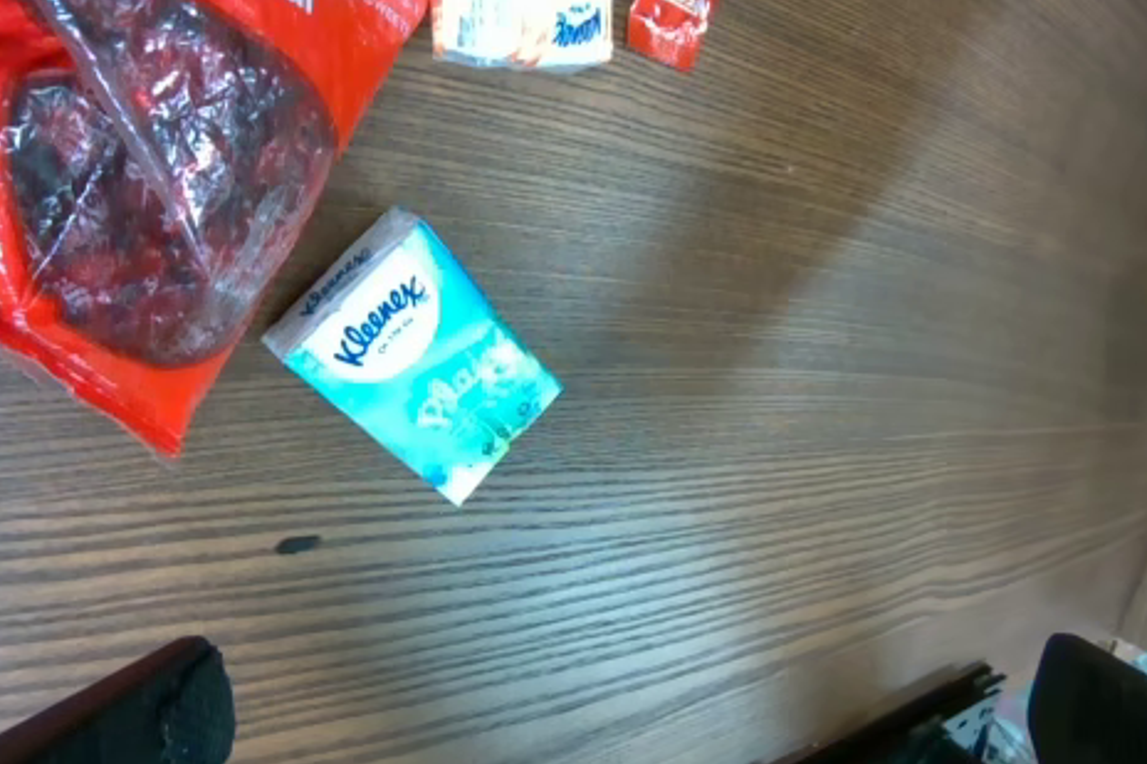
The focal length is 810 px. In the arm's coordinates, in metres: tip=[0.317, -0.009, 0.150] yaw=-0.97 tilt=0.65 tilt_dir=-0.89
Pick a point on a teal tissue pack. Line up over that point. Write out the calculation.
Teal tissue pack: pixel (396, 342)
Where the gripper would land: (281, 344)
Error right in the image ≈ 0.027 m
Error up in the image ≈ -0.003 m
Image right, in the arm's axes = (cos(yaw), sin(yaw)) = (cos(-0.97), sin(-0.97)) = (0.565, -0.825)
Image up, in the arm's axes = (-sin(yaw), cos(yaw)) = (0.825, 0.565)
Move = error right × image right + error up × image up = 0.027 × (0.565, -0.825) + (-0.003) × (0.825, 0.565) = (0.013, -0.024) m
Target = tip + move = (0.317, -0.009) + (0.013, -0.024) = (0.330, -0.033) m
Length of the move = √(0.013² + (-0.024)²) = 0.027 m
Already lined up (within 0.02 m)? 0.027 ≥ 0.02, so no
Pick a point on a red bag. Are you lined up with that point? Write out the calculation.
Red bag: pixel (105, 97)
Where the gripper would land: (281, 344)
Error right in the image ≈ -0.029 m
Error up in the image ≈ 0.061 m
Image right, in the arm's axes = (cos(yaw), sin(yaw)) = (cos(-0.97), sin(-0.97)) = (0.565, -0.825)
Image up, in the arm's axes = (-sin(yaw), cos(yaw)) = (0.825, 0.565)
Move = error right × image right + error up × image up = -0.029 × (0.565, -0.825) + 0.061 × (0.825, 0.565) = (0.034, 0.058) m
Target = tip + move = (0.317, -0.009) + (0.034, 0.058) = (0.351, 0.049) m
Length of the move = √(0.034² + 0.058²) = 0.067 m
Lined up (within 0.02 m)? 0.067 ≥ 0.02, so no
